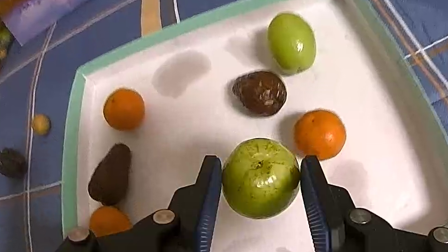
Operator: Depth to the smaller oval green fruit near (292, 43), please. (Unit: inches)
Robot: 8.1 in.
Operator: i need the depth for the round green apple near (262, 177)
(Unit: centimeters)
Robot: I'd say 10.8 cm.
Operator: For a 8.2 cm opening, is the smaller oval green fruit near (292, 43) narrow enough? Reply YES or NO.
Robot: YES.
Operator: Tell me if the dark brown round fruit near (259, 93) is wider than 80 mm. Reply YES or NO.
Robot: NO.
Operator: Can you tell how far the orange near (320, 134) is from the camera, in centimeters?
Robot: Looks like 17.1 cm.
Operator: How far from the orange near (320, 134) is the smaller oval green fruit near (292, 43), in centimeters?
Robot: It comes to 7.1 cm.
